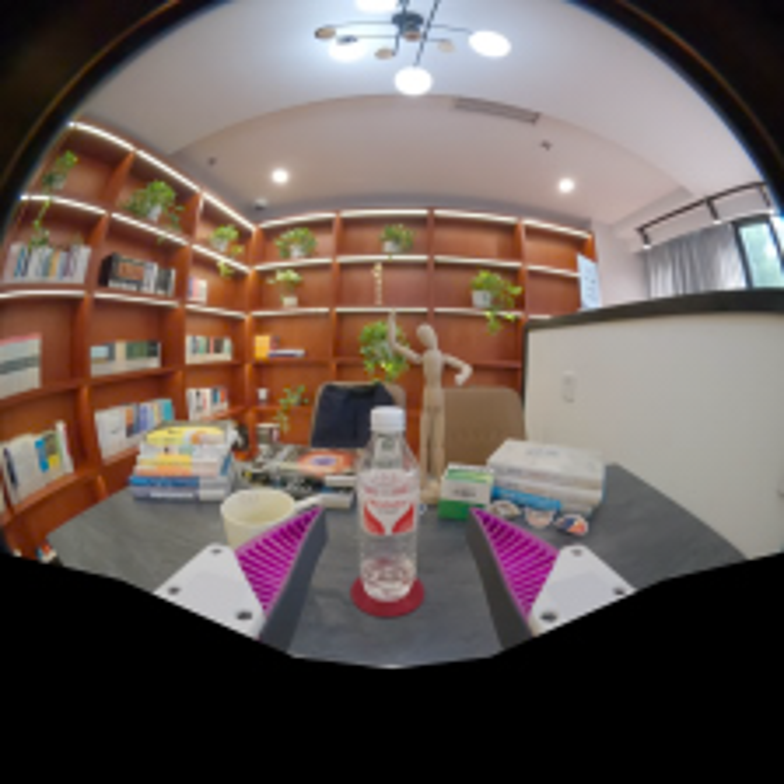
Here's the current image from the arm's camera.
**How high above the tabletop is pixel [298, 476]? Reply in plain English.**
Relative to the tabletop, the height of pixel [298, 476] is 41 mm.

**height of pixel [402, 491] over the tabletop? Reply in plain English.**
Measured up from the tabletop, pixel [402, 491] is at 155 mm.

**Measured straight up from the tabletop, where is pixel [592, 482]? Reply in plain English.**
Relative to the tabletop, the height of pixel [592, 482] is 66 mm.

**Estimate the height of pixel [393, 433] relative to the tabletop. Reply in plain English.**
Measured up from the tabletop, pixel [393, 433] is at 207 mm.

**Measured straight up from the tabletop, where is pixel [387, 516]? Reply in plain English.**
Measured up from the tabletop, pixel [387, 516] is at 131 mm.

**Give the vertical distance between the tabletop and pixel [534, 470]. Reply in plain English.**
Pixel [534, 470] is 71 mm above the tabletop.

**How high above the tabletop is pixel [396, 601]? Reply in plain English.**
Relative to the tabletop, the height of pixel [396, 601] is 0 mm.

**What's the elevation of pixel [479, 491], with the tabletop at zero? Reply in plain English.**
Relative to the tabletop, the height of pixel [479, 491] is 57 mm.

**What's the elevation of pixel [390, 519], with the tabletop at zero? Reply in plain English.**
Pixel [390, 519] is 128 mm above the tabletop.

